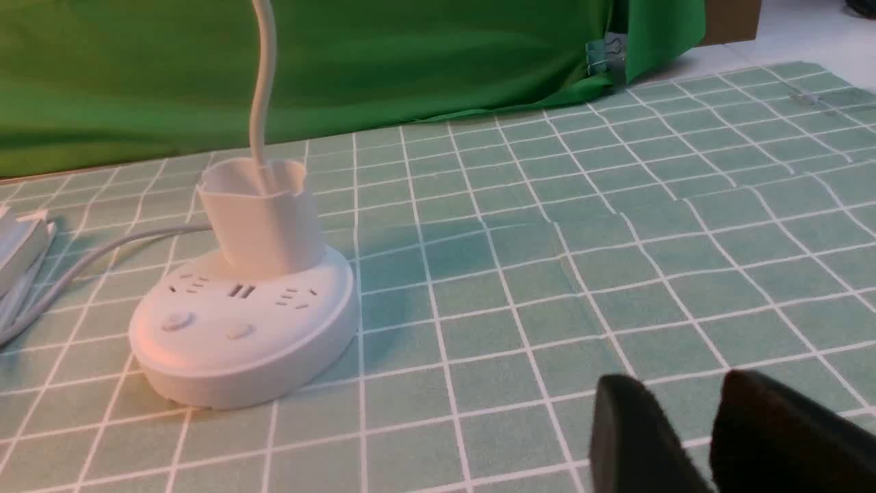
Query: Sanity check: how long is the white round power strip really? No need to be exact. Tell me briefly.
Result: About 13 cm.
